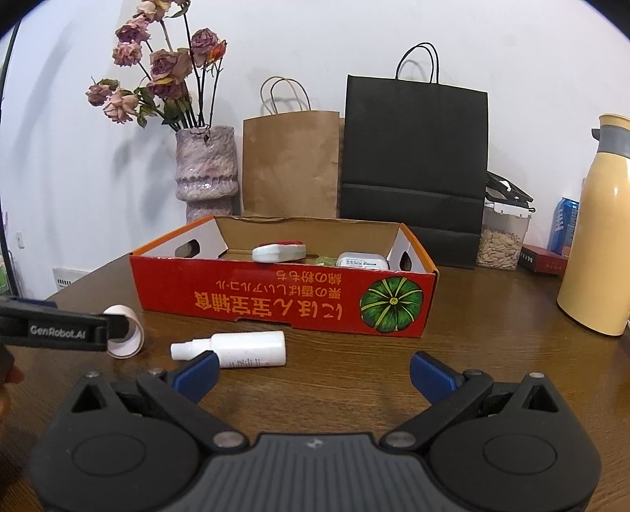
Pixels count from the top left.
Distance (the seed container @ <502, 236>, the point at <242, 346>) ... 488 millimeters
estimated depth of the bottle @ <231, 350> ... 220 millimeters
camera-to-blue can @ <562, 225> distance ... 474 millimeters
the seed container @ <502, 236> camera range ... 461 millimeters
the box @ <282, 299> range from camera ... 280 millimeters
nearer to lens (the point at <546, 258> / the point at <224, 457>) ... The point at <224, 457>
